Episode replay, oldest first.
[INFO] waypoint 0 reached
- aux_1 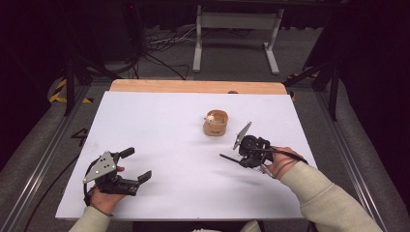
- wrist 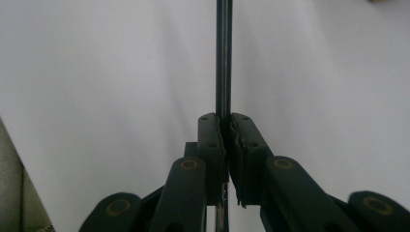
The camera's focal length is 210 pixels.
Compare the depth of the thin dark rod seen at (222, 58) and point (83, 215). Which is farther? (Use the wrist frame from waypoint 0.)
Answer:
point (83, 215)
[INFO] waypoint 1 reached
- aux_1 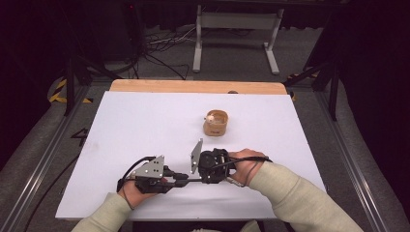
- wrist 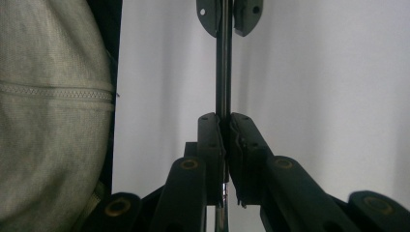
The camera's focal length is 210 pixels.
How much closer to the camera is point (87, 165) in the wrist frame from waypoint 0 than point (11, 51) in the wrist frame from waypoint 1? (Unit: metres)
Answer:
0.024
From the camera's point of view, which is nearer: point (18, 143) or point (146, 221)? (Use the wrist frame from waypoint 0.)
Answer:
point (146, 221)
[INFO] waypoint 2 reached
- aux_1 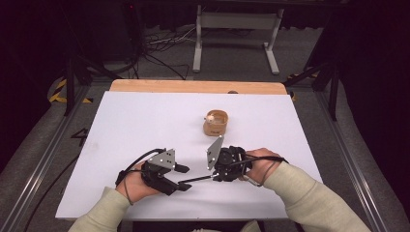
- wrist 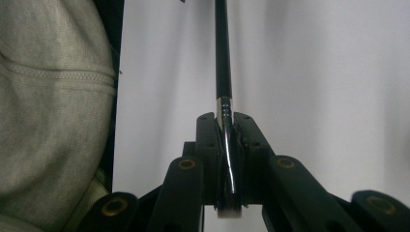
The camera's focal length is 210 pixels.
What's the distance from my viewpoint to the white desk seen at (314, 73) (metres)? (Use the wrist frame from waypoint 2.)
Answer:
0.195
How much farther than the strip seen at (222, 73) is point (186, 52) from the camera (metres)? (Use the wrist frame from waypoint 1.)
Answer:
0.092
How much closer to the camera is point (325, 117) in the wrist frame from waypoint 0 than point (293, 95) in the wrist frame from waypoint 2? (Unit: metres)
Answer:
0.031
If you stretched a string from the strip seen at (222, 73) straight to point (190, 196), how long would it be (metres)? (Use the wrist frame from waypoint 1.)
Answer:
0.052
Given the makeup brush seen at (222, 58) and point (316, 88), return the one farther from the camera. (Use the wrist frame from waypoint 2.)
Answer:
point (316, 88)
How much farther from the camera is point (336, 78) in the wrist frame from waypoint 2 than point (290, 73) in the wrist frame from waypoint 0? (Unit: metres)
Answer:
0.036
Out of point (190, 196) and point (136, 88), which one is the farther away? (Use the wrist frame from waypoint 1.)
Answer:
point (136, 88)
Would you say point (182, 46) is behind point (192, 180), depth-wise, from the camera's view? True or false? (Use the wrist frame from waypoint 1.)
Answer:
true
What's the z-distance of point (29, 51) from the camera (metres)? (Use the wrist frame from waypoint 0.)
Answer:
0.152
